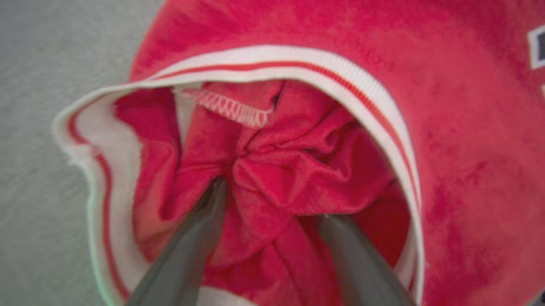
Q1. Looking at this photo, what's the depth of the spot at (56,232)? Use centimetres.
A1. ~9.5 centimetres

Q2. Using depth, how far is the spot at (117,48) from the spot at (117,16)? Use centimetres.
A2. ~2.1 centimetres

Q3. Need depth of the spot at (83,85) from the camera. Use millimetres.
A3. ~106 millimetres

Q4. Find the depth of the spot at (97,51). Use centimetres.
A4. ~10.9 centimetres

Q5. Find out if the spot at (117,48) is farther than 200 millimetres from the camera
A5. no

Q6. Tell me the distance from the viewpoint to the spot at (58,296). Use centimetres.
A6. ~9.2 centimetres

